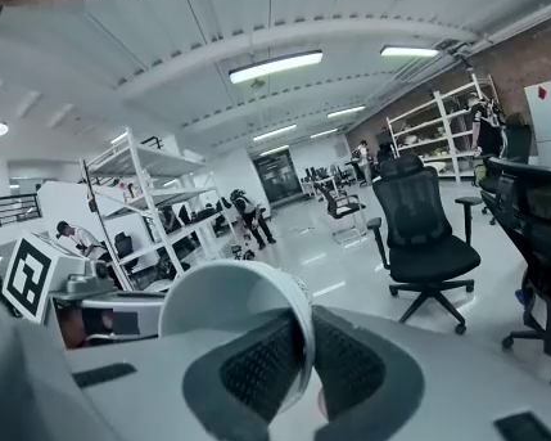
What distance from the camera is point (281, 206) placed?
5541mm

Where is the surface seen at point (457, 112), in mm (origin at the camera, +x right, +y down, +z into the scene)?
(3701, -2273, 2602)

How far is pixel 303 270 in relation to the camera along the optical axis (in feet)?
7.981

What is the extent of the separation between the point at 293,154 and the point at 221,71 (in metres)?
3.218

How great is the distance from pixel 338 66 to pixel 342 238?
328.4 cm

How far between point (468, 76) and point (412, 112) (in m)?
1.672

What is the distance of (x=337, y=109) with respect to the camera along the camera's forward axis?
487.4cm

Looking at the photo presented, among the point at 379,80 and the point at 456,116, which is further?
the point at 379,80

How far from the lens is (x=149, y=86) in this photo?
1847mm

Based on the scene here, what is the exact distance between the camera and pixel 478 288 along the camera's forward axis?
2.967 ft

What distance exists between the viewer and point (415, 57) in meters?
2.617

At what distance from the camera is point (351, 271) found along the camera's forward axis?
1.963 meters

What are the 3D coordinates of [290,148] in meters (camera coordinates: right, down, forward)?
(0.403, -2.043, 5.273)

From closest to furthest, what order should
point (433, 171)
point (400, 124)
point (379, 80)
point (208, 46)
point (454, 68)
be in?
point (433, 171) → point (208, 46) → point (454, 68) → point (379, 80) → point (400, 124)

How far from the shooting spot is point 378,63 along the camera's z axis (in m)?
2.994

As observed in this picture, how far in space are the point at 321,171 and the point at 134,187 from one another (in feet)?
15.026

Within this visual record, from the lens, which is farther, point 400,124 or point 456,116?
point 400,124

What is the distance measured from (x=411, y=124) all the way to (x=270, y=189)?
4.432 metres

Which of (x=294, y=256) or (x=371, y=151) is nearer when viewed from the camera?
(x=294, y=256)

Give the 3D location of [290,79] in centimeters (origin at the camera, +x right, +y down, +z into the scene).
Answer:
(21.3, -268.0, 317.1)

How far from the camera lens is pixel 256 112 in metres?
3.989

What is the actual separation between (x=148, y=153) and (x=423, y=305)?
2.624m

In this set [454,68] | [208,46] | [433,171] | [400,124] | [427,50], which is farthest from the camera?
[400,124]
